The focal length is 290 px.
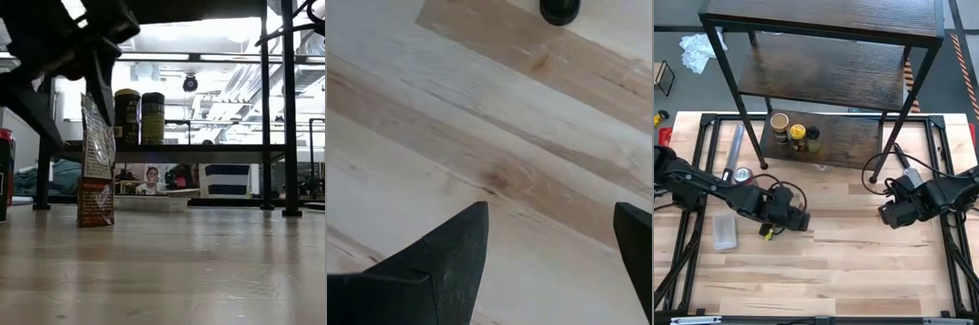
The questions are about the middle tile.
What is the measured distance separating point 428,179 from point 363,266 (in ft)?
0.279

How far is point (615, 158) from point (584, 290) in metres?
0.102

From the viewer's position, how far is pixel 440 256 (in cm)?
6.6

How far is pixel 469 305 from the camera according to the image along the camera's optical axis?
0.277 ft

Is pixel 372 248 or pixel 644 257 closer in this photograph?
pixel 644 257

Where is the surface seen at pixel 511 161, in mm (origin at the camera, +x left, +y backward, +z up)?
(-17, -220, 1)

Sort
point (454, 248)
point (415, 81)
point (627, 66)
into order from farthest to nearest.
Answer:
1. point (415, 81)
2. point (627, 66)
3. point (454, 248)

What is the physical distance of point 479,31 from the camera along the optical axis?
0.732 feet

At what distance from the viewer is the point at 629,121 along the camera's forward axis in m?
0.206

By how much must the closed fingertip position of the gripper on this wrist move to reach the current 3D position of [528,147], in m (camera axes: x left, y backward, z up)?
(-0.006, -0.111, 0.030)

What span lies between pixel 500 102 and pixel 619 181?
107 millimetres

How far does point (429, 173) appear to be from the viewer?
0.230 meters

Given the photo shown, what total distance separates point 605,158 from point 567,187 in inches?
1.40

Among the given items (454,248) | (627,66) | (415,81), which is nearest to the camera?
(454,248)

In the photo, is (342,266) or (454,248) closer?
(454,248)

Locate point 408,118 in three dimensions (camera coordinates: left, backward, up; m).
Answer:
(0.061, -0.232, 0.033)

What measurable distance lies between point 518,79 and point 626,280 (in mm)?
172

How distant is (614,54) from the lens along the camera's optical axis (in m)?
0.207

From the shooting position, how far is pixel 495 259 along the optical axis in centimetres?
22.2

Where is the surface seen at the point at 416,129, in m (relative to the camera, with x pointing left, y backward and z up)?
(0.054, -0.231, 0.025)

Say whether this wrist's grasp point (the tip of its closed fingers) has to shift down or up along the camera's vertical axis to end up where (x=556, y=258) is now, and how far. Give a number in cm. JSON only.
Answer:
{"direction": "down", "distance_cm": 5.3}

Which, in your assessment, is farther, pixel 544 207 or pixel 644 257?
pixel 544 207

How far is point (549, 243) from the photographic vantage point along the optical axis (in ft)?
0.708

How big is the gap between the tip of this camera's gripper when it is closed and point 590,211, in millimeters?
117

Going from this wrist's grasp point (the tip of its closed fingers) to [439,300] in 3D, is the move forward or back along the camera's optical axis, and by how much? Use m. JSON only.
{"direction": "back", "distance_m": 0.044}

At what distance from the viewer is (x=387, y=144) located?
23.5 centimetres

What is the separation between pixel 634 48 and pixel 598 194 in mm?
112
